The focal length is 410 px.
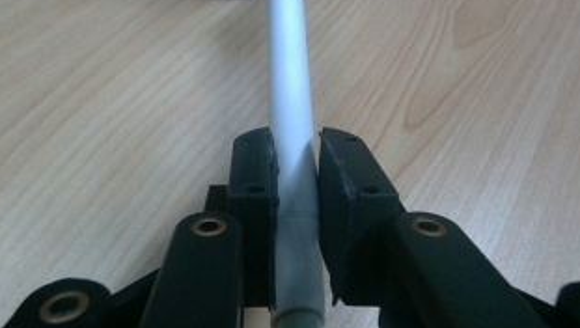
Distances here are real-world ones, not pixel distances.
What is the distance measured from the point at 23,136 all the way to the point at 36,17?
6.4cm

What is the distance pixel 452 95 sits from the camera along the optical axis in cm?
18.0

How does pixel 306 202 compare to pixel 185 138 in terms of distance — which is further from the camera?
pixel 185 138

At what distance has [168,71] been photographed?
165 mm

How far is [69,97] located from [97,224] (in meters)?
0.056

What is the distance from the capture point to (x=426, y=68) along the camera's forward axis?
0.186 m

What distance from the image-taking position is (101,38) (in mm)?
170

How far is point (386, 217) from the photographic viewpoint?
0.080 metres

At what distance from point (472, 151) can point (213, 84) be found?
108mm

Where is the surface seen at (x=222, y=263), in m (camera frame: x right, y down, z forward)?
(-0.011, 0.016, 0.065)

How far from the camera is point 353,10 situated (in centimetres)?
19.9

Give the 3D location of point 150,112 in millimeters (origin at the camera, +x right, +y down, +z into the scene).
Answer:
(-55, -20, 154)

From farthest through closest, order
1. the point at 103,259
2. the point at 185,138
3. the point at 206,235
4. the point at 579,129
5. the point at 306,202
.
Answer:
the point at 579,129
the point at 185,138
the point at 103,259
the point at 306,202
the point at 206,235

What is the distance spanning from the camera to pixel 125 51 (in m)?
0.168

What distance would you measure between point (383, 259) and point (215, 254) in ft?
0.114

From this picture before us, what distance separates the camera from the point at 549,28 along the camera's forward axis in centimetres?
21.1

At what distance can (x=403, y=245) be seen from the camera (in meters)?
0.072

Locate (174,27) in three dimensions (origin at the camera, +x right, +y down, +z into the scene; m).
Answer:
(-0.053, -0.062, 0.178)

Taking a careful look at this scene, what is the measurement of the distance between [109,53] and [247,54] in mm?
59

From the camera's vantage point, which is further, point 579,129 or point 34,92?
point 579,129

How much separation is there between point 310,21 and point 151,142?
9.6 cm

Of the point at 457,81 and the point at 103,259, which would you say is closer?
the point at 103,259

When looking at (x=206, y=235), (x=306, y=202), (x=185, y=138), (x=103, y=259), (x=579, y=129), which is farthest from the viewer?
(x=579, y=129)
